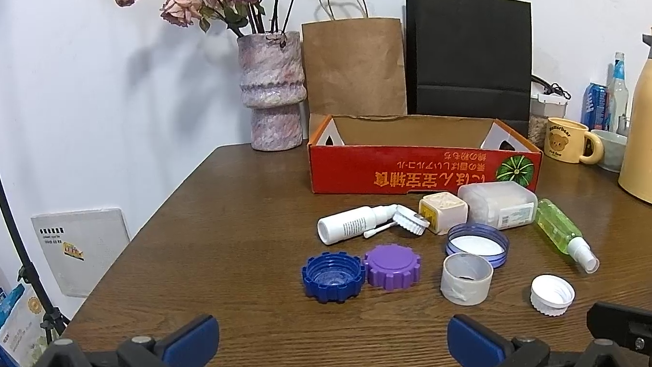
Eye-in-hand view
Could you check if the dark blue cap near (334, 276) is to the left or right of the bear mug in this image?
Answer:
left
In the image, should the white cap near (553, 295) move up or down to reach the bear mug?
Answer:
up
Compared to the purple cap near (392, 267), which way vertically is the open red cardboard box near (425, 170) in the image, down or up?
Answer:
up
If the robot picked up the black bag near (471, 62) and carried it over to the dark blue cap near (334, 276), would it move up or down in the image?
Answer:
down
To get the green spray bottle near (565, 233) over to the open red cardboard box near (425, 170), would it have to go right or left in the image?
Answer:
left
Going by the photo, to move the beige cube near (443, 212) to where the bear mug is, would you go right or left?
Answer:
right
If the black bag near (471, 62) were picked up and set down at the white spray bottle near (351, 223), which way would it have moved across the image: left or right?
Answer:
left
